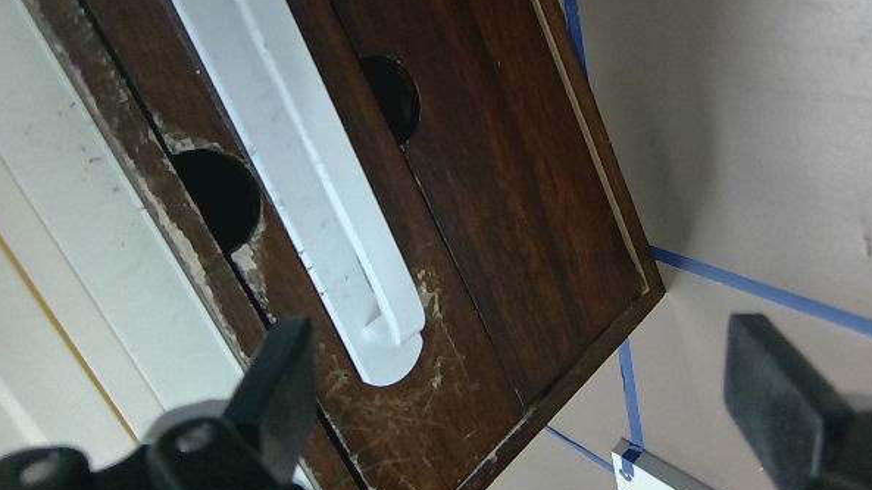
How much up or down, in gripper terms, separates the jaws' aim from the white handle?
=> 1.6cm up.
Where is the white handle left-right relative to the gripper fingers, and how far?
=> 7.5cm left.
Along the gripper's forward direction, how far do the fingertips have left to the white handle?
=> Around 7.9cm.
